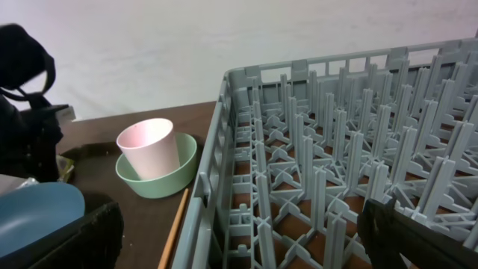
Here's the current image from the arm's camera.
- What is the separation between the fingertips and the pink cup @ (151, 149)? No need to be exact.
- The pink cup @ (151, 149) sits 23 cm from the gripper's fingertips.
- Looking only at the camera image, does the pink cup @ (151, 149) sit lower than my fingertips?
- No.
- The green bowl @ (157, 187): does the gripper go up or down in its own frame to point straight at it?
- In gripper coordinates, pointing straight at the green bowl @ (157, 187) requires the gripper to move down.
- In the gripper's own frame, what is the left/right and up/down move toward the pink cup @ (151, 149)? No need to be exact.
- The alignment correction needed for the pink cup @ (151, 149) in the gripper's frame is 11 cm left and 7 cm down.
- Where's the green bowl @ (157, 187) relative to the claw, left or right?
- In the photo, the green bowl @ (157, 187) is found to the left of the gripper.
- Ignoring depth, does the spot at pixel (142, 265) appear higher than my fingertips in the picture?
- No.
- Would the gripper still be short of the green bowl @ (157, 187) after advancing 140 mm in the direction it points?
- Yes.
